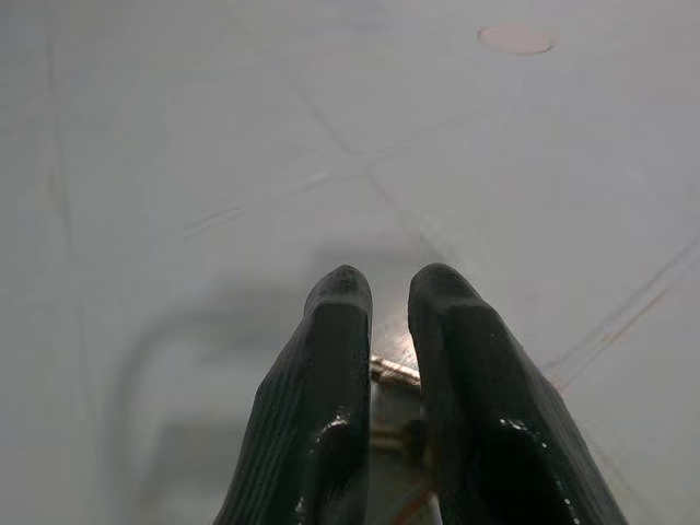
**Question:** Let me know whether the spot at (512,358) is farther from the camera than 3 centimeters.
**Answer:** Yes.

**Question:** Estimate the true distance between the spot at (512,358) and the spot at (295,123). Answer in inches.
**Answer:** 6.2 inches.

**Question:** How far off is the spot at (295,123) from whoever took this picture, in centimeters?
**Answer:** 19.6 centimeters.

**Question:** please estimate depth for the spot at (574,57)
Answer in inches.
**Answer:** 10.2 inches.

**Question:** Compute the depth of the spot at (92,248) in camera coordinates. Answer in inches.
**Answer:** 5.7 inches.

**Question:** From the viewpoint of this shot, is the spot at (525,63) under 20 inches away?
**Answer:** Yes.

